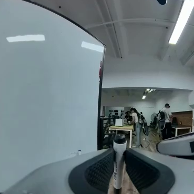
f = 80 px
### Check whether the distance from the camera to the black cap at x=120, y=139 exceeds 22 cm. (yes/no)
no

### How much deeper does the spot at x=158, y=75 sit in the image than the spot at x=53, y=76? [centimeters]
187.1 cm

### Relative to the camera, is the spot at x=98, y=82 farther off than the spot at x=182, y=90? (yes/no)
no

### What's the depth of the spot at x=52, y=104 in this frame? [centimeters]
34.4 cm

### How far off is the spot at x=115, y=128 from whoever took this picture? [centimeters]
250.1 cm

